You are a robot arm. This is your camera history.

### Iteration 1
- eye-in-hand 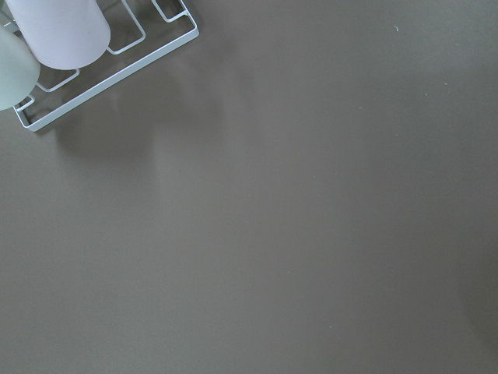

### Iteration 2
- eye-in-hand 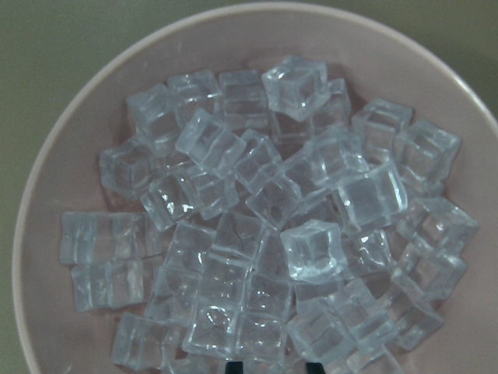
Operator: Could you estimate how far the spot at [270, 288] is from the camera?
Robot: 18.6 cm.
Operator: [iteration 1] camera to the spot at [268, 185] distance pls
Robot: 39.5 cm.
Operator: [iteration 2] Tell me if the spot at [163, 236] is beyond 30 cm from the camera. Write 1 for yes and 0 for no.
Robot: 0
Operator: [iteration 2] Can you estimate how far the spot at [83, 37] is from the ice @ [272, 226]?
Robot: 18.7 cm.
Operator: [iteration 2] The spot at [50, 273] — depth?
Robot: 15.5 cm.
